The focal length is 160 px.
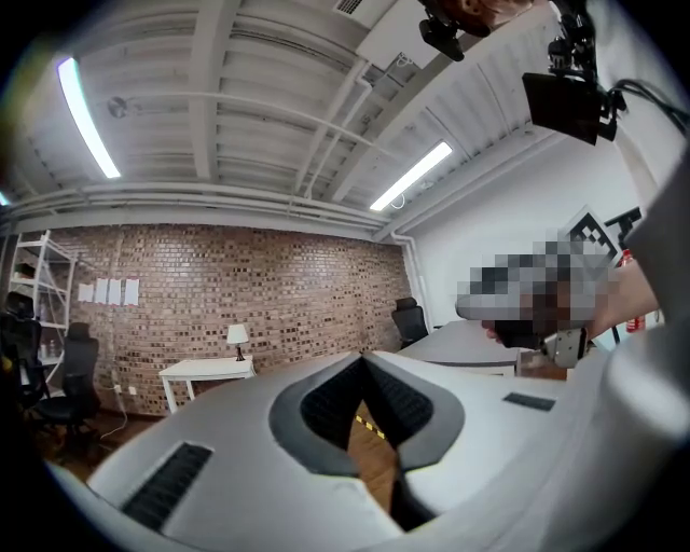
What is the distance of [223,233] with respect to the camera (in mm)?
1662

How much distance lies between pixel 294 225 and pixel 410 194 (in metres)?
1.949

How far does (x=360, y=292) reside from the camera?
2.532m

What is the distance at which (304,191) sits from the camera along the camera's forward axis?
2.066 m

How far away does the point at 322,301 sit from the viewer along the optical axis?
7.078 feet

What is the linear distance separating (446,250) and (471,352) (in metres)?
2.158

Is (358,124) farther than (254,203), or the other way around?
(254,203)

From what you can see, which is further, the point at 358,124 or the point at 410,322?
the point at 410,322

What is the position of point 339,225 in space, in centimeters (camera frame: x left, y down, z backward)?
(24.6, -76.5, -265.2)

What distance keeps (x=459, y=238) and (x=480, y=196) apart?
75.4cm

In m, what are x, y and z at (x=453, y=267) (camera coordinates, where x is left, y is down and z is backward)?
(-1.650, -0.059, -2.453)

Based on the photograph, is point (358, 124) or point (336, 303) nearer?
point (358, 124)

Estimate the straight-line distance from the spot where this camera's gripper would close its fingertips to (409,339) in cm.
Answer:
187.7

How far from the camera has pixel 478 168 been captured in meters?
1.524

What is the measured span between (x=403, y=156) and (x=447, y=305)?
2.402 m

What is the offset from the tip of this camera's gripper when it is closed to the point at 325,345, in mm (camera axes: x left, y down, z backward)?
(382, 914, -1880)

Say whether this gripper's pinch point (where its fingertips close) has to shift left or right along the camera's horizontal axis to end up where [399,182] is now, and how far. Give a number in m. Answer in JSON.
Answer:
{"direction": "right", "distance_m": 0.475}

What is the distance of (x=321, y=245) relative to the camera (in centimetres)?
238.7

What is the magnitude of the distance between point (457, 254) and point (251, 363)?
3.097 m

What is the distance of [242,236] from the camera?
5.858 feet

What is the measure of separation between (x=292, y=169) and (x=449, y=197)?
6.919 feet

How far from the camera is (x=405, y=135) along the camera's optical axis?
58.28 inches

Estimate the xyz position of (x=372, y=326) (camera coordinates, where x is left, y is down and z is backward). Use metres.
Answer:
(-0.295, 0.863, -2.473)

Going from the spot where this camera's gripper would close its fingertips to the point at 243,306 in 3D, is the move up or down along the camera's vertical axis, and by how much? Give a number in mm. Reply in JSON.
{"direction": "down", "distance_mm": 345}

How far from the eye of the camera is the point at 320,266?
2282 mm
